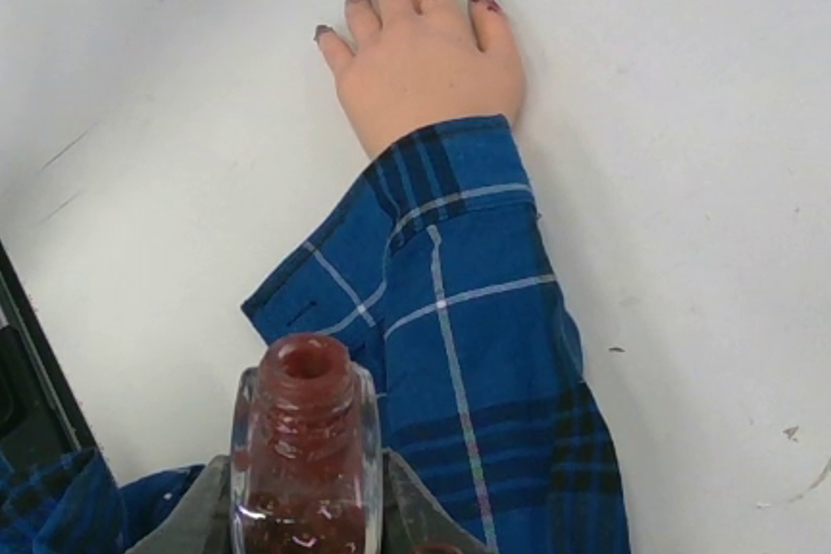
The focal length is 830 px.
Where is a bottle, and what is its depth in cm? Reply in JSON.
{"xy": [304, 451], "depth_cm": 11.1}
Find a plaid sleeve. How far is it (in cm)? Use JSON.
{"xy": [418, 277], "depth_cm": 31.9}
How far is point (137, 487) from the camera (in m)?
0.29
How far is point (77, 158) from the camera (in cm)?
50.2
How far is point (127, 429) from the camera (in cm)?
40.4
